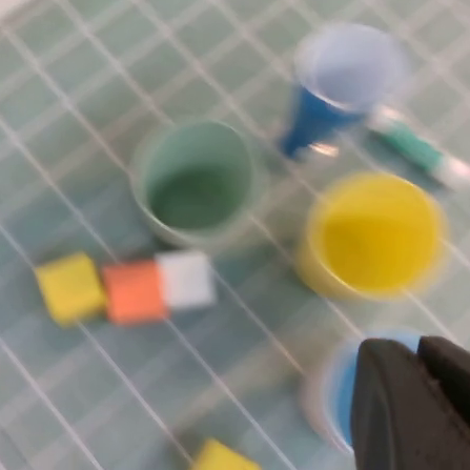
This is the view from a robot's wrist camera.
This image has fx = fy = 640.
- Which side of the yellow block at <70, 286>, left or right as the camera sees it, would you poke so that it slides closer to the green cup at <197, 170>?
a) right
b) left
- b
- If a bug swapped left and right in a detector, which object would it wrongly call the left one, the green cup at <197, 170> or the yellow cup at <372, 243>?
a) the green cup
b) the yellow cup
- b
- Poking the yellow block at <70, 286> so it drifts away from the yellow cup at <372, 243>: left or right side, as the camera sees it?
a) left
b) right
- b
